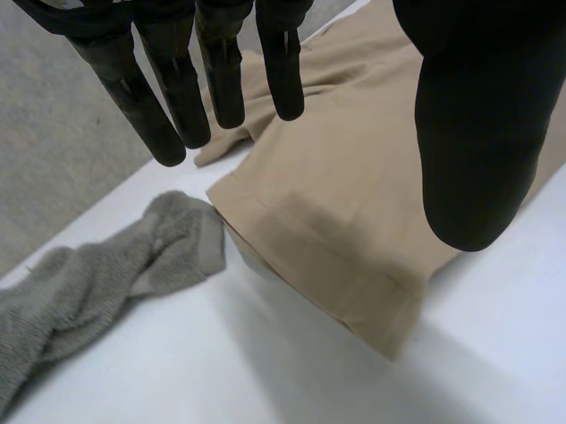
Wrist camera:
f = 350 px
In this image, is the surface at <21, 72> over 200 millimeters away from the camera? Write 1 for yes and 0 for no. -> 1
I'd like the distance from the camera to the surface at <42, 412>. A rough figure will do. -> 258 millimeters
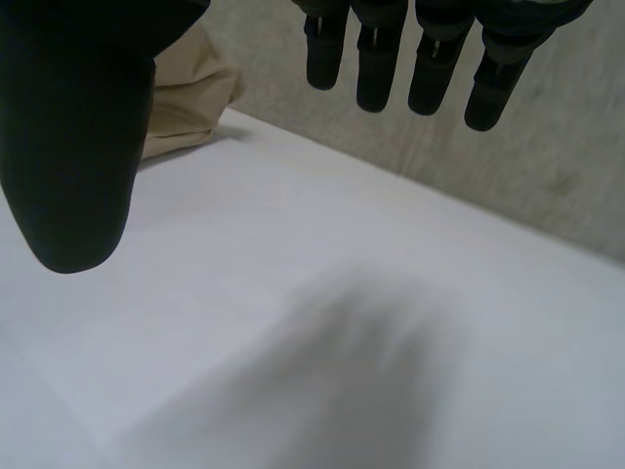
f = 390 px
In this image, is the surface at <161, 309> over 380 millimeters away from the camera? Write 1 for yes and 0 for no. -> 0
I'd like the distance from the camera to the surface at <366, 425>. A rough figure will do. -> 222 millimeters
